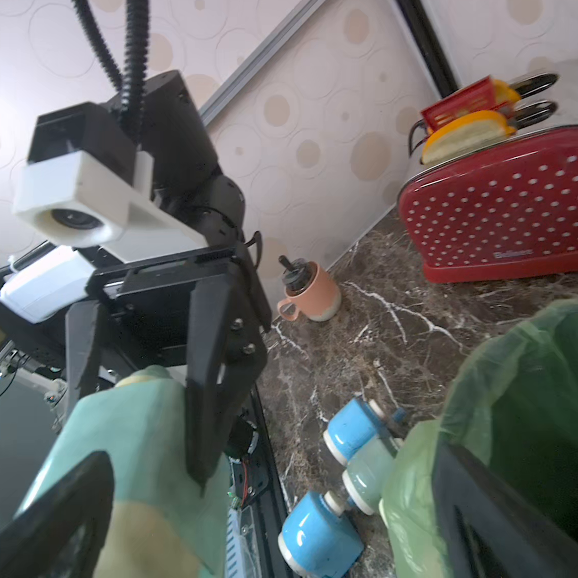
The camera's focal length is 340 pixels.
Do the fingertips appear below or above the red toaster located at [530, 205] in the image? Below.
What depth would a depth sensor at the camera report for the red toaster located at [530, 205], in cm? Around 40.0 cm.
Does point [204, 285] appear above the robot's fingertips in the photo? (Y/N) Y.
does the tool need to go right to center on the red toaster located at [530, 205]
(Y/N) Y
